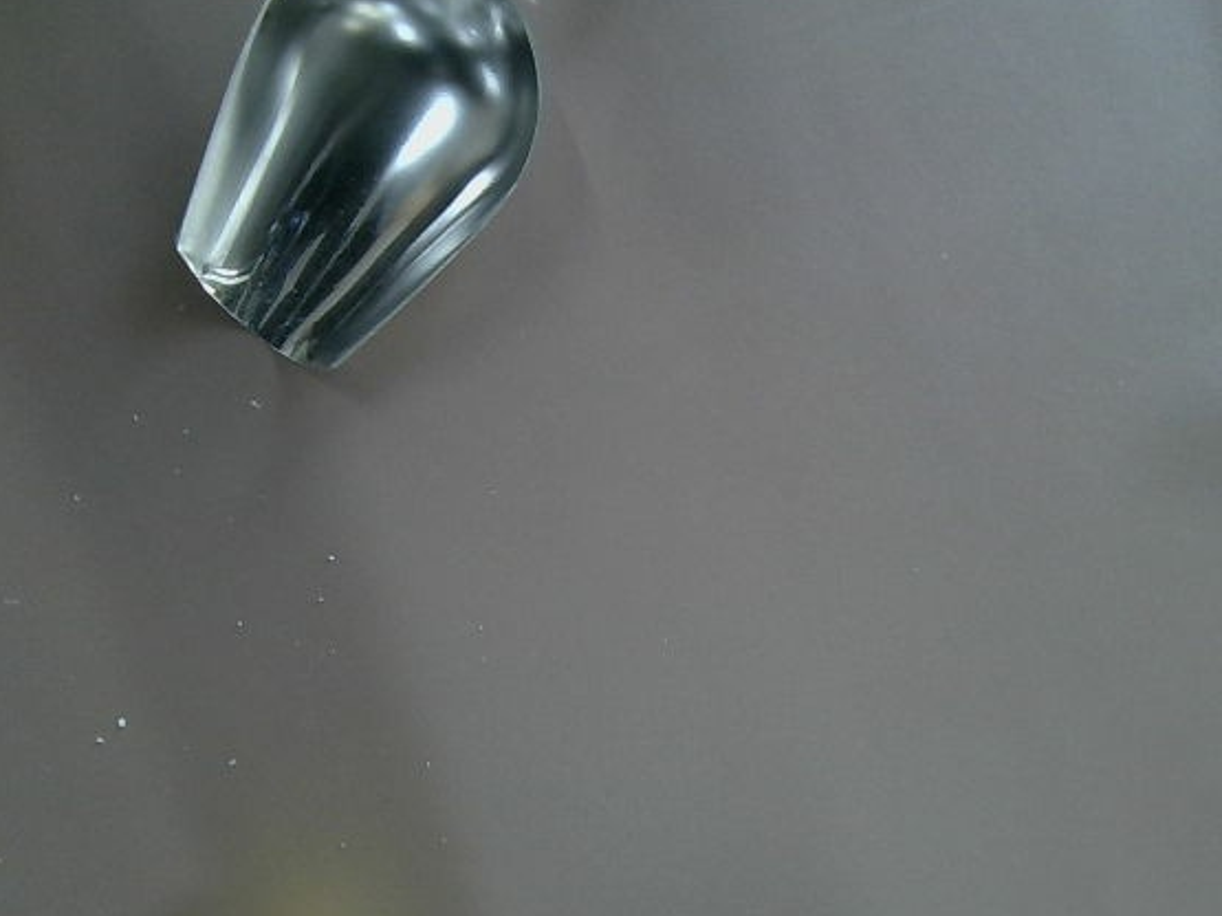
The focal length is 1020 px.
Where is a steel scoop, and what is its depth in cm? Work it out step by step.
Position in the image: (382, 106)
Edges: (223, 106), (503, 199)
Apparent span = sqrt((503 - 223)**2 + (199 - 106)**2) = 295 px
Physical span ~ 9.6 cm
Distance from the camera = focal length * physical span / apparent span = 1020 * 9.6 / 295 = 33.2 cm
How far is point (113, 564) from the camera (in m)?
0.38
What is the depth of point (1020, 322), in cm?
37.6
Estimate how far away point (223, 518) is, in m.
0.38
